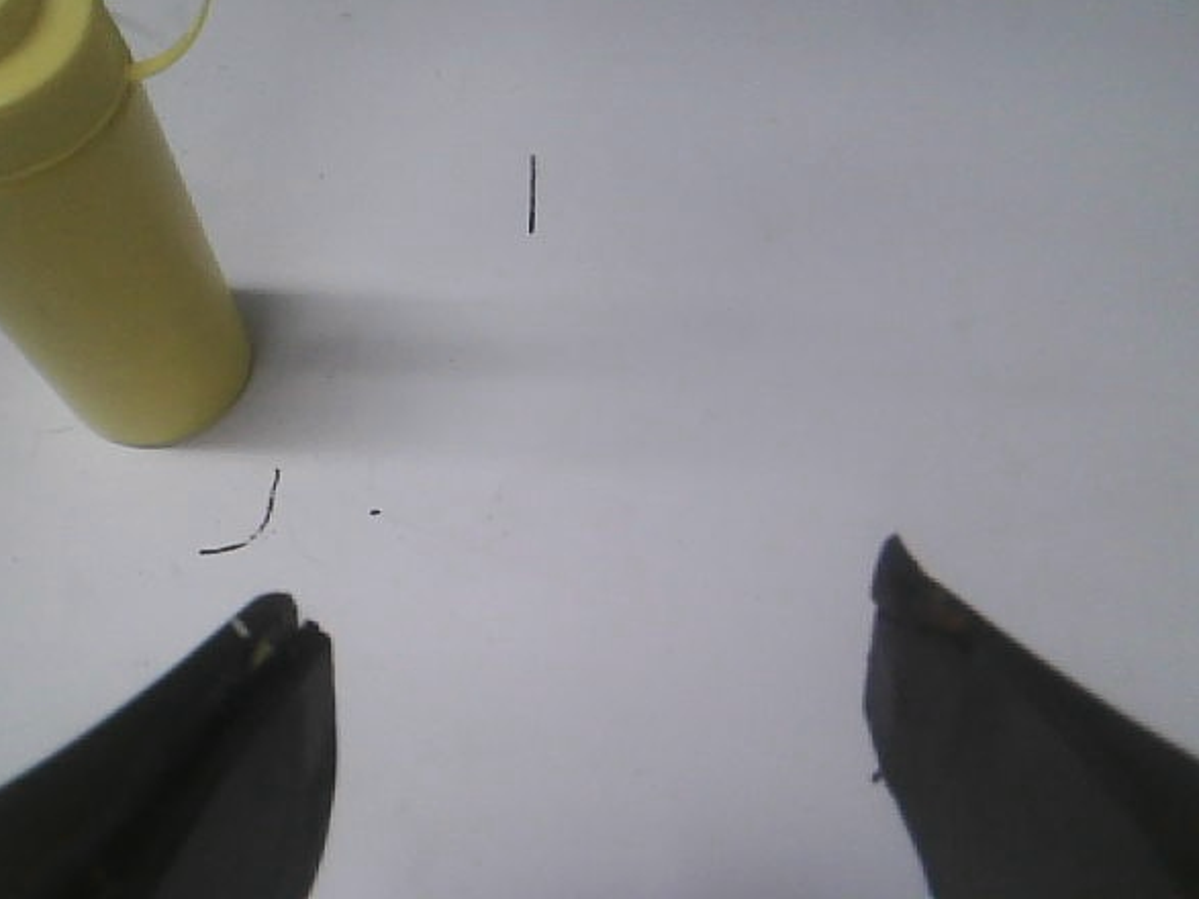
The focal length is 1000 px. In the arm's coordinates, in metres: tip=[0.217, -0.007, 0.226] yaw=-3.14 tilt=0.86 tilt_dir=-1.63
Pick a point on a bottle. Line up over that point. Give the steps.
Bottle: at (60, 213)
Going straight down, the gripper lands at: (551, 830)
Offset right in the image ~ -0.115 m
Offset up in the image ~ 0.117 m
Image right, in the arm's axes = (cos(yaw), sin(yaw)) = (cos(-3.14), sin(-3.14)) = (-1.000, -0.002)
Image up, in the arm's axes = (-sin(yaw), cos(yaw)) = (0.002, -1.000)
Move = offset right * image right + offset up * image up = -0.115 * (-1.000, -0.002) + 0.117 * (0.002, -1.000) = (0.115, -0.117) m
Goal = tip + move = (0.217, -0.007) + (0.115, -0.117) = (0.332, -0.124) m
Distance to move = sqrt(0.115**2 + (-0.117)**2) = 0.164 m
Already lined up (within 0.02 m)? 0.164 >= 0.02, so no
